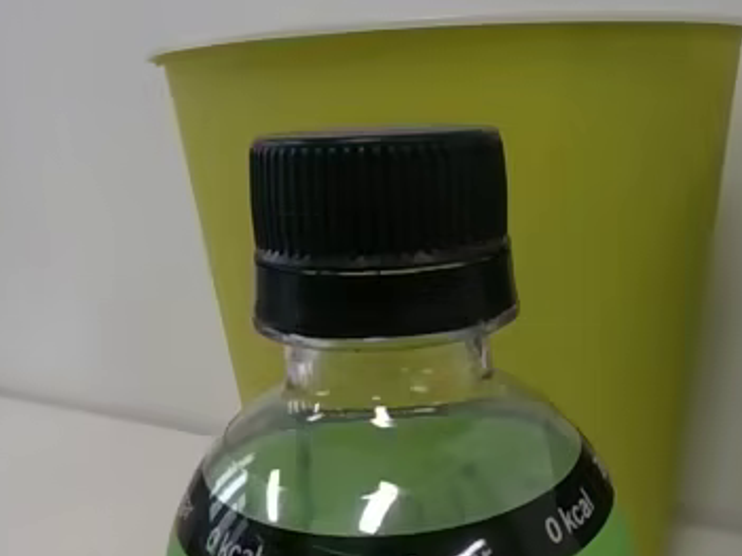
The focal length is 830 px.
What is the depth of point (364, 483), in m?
0.091
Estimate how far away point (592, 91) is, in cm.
21.3
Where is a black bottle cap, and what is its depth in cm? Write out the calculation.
Pixel: (351, 233)
Edge pixels: (254, 238), (505, 229)
Span in the image = √((505 − 254)² + (238 − 229)²) = 251 px
Physical span ≈ 2.9 cm
Distance = focal length × physical span ÷ span in the image = 830 × 2.9 ÷ 251 = 9.6 cm
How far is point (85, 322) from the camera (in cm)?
57.0
